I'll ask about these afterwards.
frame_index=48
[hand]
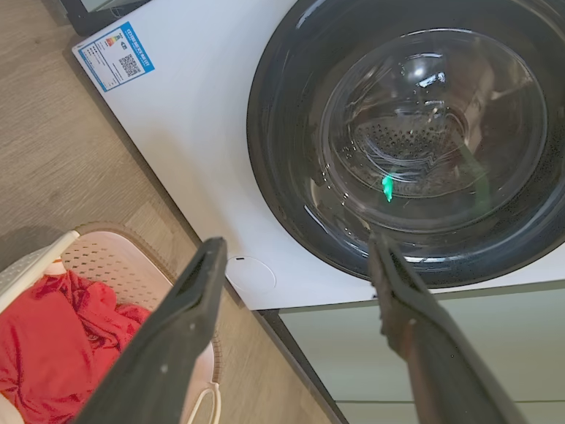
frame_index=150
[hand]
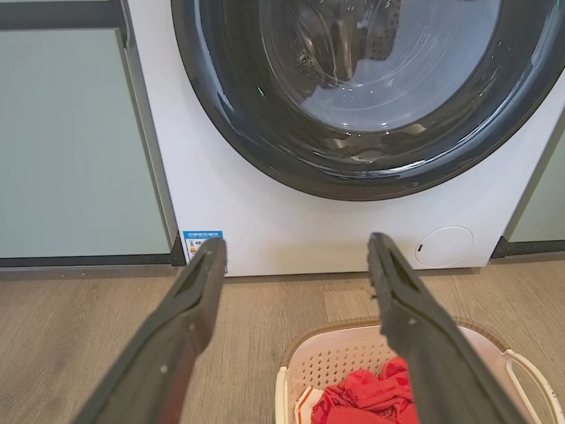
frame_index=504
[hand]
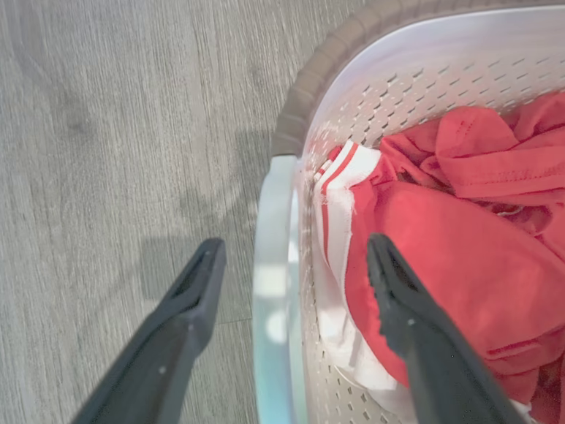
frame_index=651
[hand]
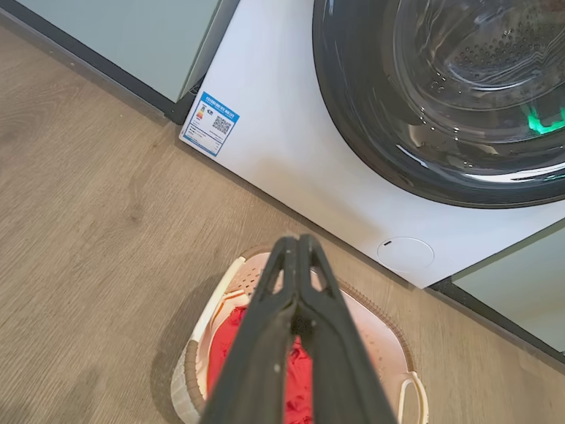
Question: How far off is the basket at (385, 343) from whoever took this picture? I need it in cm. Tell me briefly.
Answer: 51.8 centimeters or so.

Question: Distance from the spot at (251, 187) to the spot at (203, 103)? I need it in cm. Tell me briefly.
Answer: It comes to 19.7 centimeters.

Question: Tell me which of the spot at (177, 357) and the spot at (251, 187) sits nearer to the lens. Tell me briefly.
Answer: That would be the spot at (177, 357).

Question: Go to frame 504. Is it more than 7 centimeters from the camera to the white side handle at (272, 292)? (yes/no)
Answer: Yes

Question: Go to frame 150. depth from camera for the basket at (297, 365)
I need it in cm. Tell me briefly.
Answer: The depth is 47.3 centimeters.

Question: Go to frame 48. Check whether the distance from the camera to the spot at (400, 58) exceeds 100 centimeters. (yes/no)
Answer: No

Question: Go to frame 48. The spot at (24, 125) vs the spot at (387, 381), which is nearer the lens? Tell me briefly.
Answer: Pretty sure it's the spot at (24, 125).

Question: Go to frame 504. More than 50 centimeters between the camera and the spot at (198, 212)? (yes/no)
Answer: No

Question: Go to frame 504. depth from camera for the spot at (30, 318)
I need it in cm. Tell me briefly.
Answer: Roughly 27.8 centimeters from the viewpoint.

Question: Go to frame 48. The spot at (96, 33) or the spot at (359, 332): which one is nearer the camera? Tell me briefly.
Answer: The spot at (96, 33) is the nearer one.

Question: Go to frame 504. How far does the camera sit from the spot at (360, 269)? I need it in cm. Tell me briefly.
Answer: Approximately 20.2 centimeters.

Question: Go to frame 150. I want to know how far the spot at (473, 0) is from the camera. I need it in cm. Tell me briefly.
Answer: Looks like 41.3 centimeters.

